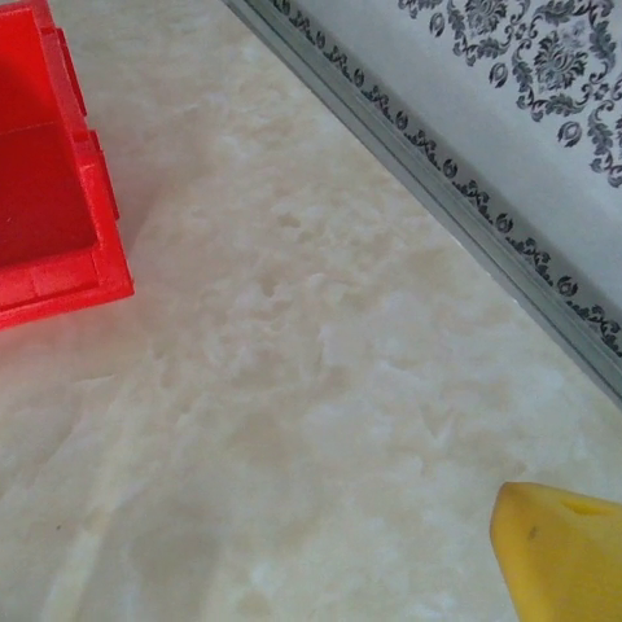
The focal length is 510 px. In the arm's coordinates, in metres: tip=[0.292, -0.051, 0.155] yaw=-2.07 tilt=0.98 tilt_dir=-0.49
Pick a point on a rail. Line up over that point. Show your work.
Rail: at (447, 195)
Going straight down, the gripper lands at: (247, 567)
Gap right in the image ≈ 0.147 m
Gap up in the image ≈ 0.241 m
Image right, in the arm's axes = (cos(yaw), sin(yaw)) = (cos(-2.07), sin(-2.07)) = (-0.479, -0.878)
Image up, in the arm's axes = (-sin(yaw), cos(yaw)) = (0.878, -0.479)
Move = gap right · image right + gap up · image up = 0.147 · (-0.479, -0.878) + 0.241 · (0.878, -0.479) = (0.141, -0.245) m
Goal = tip + move = (0.292, -0.051) + (0.141, -0.245) = (0.433, -0.296) m
Length of the move = √(0.141² + (-0.245)²) = 0.283 m
Lined up before the move (within 0.02 m)? 0.283 ≥ 0.02, so no
